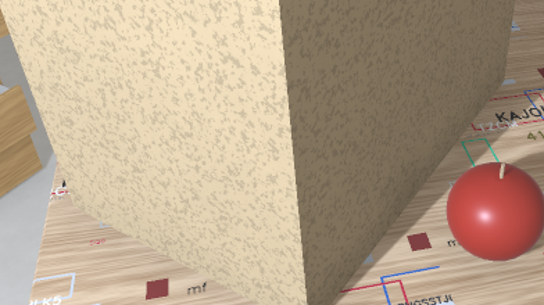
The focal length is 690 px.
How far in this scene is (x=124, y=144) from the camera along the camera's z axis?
415mm

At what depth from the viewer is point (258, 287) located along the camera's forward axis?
1.365 ft

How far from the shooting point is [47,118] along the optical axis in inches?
17.92

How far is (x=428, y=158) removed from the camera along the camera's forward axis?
481mm

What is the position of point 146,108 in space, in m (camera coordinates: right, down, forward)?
(-0.065, -0.023, 0.377)

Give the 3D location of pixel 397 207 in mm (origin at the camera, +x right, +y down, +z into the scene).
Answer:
(85, 38, 462)

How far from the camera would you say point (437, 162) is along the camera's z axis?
0.50 meters

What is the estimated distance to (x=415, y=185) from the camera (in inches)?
18.81

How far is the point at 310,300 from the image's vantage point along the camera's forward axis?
1.294 feet

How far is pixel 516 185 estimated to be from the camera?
0.40 metres

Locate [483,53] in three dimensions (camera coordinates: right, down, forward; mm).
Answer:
(161, -76, 506)

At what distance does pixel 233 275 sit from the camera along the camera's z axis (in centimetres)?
42.6
